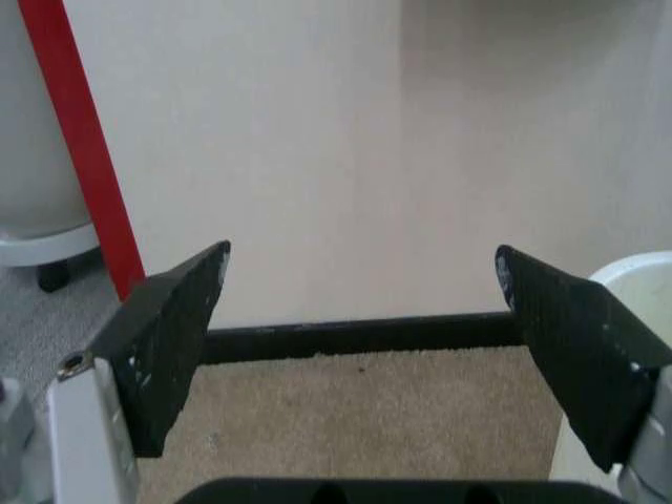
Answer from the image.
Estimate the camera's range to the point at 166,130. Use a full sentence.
Along the camera's viewing axis, the point at 166,130 is 445 mm out.
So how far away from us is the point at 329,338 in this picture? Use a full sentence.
From where the picture was taken, the point at 329,338 is about 566 mm away.
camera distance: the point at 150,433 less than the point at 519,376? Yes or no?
Yes
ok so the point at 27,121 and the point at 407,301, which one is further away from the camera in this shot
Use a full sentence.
In terms of distance to the camera, between the point at 27,121 and the point at 407,301 the larger belongs to the point at 27,121.
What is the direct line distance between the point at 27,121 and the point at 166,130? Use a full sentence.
The direct distance between the point at 27,121 and the point at 166,130 works out to 400 mm.
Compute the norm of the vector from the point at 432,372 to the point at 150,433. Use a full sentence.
The vector from the point at 432,372 to the point at 150,433 has a length of 520 mm.
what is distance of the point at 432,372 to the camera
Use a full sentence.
The estimated depth of the point at 432,372 from the camera is 545 mm.
